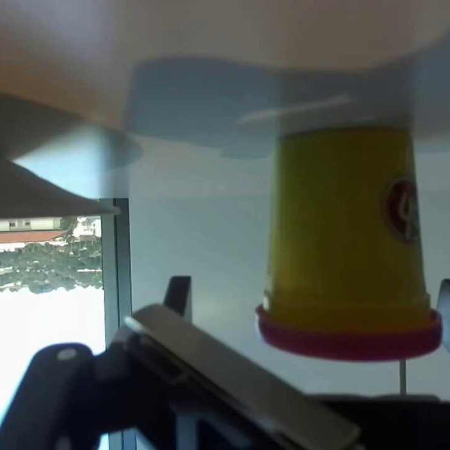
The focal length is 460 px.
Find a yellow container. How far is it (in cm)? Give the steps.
Location: (345, 310)
Opposite edges: (349, 129), (349, 359)
Span in pixels = 359 − 129 = 230 px
Physical span ≈ 6.0 cm
Distance = focal length × physical span / span in pixels = 460 × 6.0 / 230 = 12.0 cm
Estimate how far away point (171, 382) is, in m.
0.10
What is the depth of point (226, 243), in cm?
102.3
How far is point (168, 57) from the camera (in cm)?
6.6
